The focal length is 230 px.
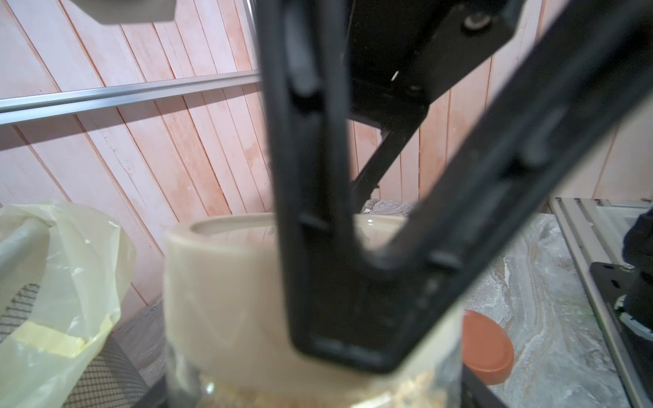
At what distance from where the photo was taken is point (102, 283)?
0.117m

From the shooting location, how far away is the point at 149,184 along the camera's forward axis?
49.5cm

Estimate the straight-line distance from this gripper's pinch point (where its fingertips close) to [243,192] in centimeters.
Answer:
64.4

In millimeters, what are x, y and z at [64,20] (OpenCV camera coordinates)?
(-429, -297, 383)

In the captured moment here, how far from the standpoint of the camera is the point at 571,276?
0.355 metres

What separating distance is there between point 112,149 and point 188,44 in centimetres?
28.9

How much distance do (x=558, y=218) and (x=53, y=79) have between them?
950mm

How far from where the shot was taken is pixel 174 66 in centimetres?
51.8

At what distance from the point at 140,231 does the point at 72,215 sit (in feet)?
1.398

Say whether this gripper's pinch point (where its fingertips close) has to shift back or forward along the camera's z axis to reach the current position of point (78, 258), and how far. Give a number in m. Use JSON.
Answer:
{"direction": "forward", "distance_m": 0.021}

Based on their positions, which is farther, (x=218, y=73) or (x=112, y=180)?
(x=218, y=73)

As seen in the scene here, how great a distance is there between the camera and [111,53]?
432 millimetres

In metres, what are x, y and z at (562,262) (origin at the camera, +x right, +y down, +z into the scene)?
(0.401, 0.083, 0.378)

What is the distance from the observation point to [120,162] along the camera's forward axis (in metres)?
0.453

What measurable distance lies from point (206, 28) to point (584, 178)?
3.039 ft

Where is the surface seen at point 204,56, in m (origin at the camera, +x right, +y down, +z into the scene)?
(-0.289, -0.356, 0.571)

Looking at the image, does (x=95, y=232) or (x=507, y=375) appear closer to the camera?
(x=95, y=232)

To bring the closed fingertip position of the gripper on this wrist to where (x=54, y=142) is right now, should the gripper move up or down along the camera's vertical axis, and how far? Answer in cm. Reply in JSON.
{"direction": "up", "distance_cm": 15.4}

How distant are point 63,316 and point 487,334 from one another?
38.6 centimetres

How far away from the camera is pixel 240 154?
674 mm

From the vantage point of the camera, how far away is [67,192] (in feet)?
1.301

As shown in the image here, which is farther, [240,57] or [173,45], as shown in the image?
[240,57]

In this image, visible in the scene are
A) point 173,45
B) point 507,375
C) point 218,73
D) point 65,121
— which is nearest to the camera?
point 507,375

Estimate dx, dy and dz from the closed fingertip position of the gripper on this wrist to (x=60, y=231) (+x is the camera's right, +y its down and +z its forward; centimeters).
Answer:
(-13.9, -4.0, 2.6)

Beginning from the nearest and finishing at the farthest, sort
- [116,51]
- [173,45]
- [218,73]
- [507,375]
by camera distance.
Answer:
[507,375] < [116,51] < [173,45] < [218,73]

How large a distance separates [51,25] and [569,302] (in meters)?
0.891

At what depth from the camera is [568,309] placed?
31.6 centimetres
